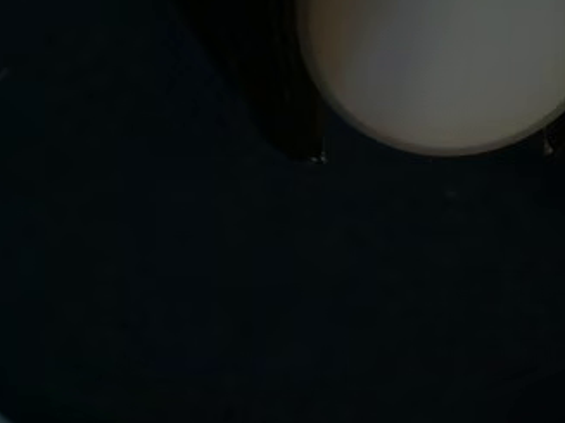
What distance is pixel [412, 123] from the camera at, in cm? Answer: ~8.0 centimeters
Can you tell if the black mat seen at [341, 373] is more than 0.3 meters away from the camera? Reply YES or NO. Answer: YES
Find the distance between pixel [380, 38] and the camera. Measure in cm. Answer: ~7.4 centimeters
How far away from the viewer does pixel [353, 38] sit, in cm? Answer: ~7.4 centimeters
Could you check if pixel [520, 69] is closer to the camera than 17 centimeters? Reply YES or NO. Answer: YES
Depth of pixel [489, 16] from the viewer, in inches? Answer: ~2.8 inches
